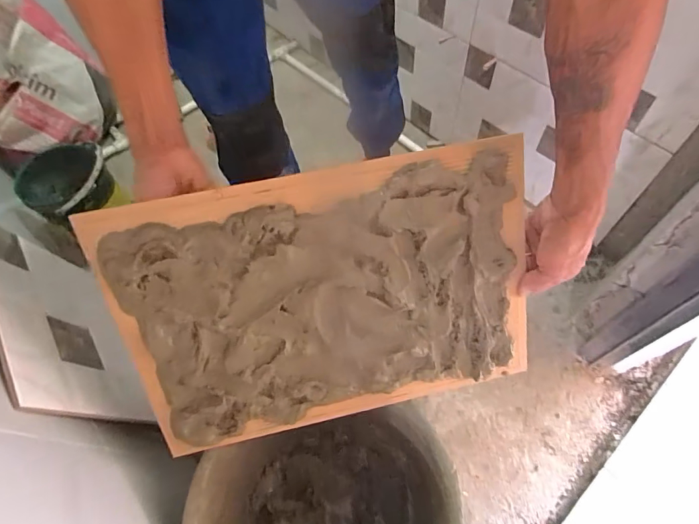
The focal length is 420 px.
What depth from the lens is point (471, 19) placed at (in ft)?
2.78

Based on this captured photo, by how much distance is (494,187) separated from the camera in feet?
1.41

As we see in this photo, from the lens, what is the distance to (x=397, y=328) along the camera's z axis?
478mm

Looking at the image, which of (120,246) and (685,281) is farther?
(685,281)

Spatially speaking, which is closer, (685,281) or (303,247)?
(303,247)

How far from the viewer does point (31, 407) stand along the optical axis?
17.25 inches

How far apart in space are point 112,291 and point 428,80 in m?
0.90

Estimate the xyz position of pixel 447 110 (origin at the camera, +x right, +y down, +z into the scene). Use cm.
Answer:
(26.1, -40.3, 109.0)

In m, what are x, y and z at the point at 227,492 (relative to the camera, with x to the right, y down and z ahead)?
(-0.166, 0.315, 0.576)

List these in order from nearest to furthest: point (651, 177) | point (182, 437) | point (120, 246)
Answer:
1. point (120, 246)
2. point (182, 437)
3. point (651, 177)

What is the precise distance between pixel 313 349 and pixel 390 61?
52.5 cm

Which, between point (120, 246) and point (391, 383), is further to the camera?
point (391, 383)

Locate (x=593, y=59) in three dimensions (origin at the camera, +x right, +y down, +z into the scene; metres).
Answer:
(0.181, -0.151, 0.300)

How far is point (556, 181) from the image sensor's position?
16.32 inches

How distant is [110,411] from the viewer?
535mm

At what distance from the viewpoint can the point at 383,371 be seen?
48.8cm

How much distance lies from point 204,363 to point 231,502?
10.14 inches

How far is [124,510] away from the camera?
459mm

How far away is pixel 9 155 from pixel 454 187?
3.904ft

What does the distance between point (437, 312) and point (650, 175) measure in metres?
0.59

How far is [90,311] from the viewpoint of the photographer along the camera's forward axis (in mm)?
665

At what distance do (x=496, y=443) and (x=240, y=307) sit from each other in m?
0.61

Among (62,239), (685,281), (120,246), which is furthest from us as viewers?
(62,239)
